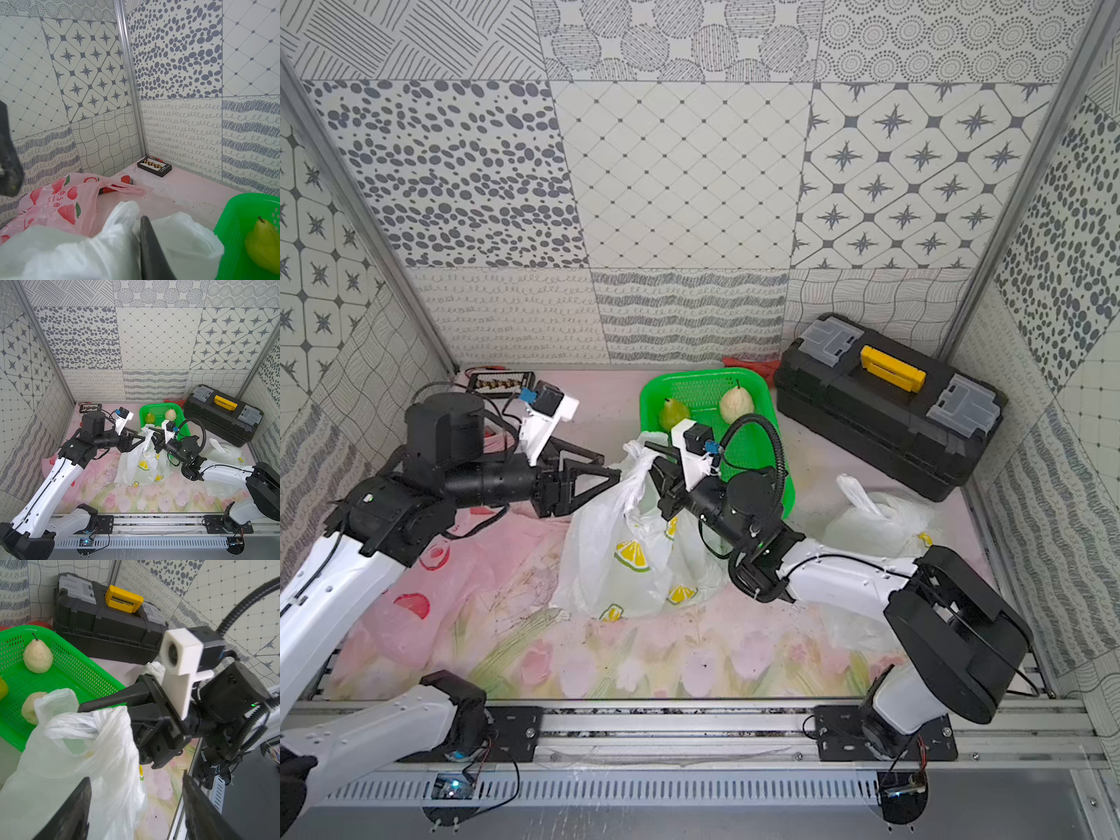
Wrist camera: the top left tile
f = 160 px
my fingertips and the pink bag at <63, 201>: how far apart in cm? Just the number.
38.8
